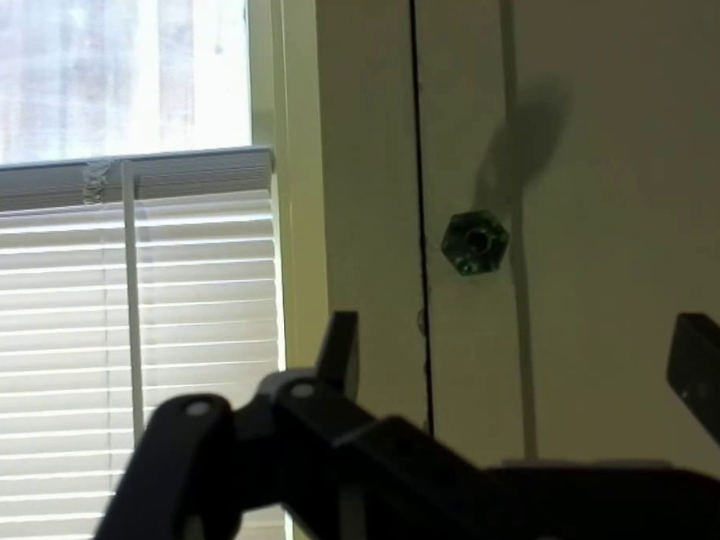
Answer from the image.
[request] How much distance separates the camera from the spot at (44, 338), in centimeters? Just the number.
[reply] 62.9
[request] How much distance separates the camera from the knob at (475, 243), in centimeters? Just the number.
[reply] 25.2
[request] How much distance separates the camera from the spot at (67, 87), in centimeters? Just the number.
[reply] 67.8
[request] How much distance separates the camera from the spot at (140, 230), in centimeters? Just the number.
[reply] 61.0
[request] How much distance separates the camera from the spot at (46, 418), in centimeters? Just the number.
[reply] 63.2
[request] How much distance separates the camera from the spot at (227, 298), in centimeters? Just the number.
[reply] 61.6
